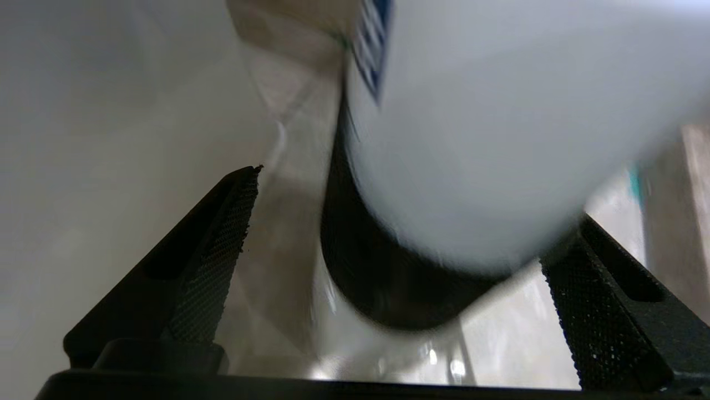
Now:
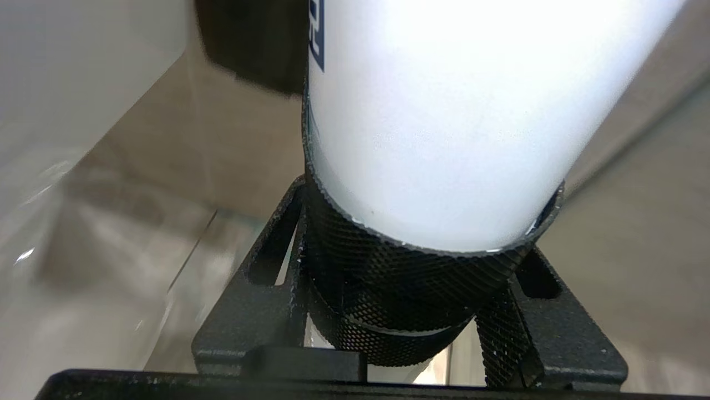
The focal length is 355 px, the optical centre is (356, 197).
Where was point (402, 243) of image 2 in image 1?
moved
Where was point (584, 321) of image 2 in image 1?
on the gripper
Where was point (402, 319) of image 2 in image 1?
on the gripper
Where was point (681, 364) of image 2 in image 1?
out of view
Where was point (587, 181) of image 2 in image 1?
out of view
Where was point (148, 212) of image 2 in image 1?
[253, 33]
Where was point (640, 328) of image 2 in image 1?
out of view
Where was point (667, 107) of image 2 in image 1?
out of view
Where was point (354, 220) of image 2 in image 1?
moved
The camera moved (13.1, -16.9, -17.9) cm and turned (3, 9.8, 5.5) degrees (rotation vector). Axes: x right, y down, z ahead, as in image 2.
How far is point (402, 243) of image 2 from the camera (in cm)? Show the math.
In image 1: it moved, so can't triangulate
Estimated depth ≈ 5.8 cm
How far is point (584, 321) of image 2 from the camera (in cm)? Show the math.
In image 1: it moves with the camera, so can't triangulate
Estimated depth ≈ 6.9 cm
